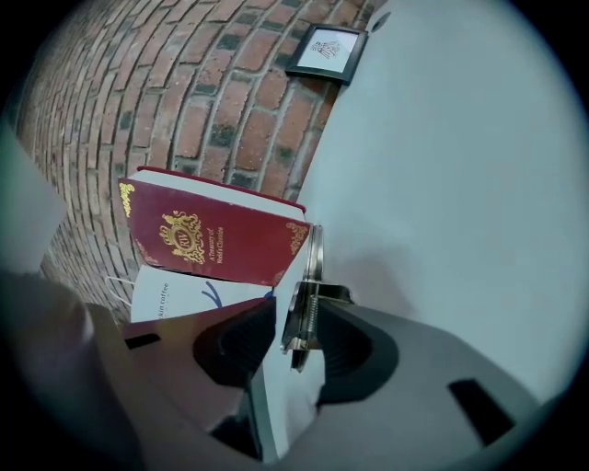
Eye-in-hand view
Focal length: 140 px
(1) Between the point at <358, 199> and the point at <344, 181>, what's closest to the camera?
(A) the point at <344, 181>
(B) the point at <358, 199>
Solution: (B)
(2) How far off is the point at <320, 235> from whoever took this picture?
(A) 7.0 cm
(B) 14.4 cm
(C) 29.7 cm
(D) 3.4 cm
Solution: (B)
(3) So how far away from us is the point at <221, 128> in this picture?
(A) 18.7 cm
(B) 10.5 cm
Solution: (A)
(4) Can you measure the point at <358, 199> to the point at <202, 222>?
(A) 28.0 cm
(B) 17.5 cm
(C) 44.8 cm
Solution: (B)
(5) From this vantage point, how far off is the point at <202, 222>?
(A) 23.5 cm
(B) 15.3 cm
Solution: (B)
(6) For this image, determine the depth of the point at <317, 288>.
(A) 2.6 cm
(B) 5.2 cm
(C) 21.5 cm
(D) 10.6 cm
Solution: (D)
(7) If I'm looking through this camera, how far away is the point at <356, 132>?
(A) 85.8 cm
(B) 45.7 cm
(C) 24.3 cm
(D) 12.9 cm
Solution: (D)
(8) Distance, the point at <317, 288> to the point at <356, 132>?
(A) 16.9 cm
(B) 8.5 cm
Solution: (A)
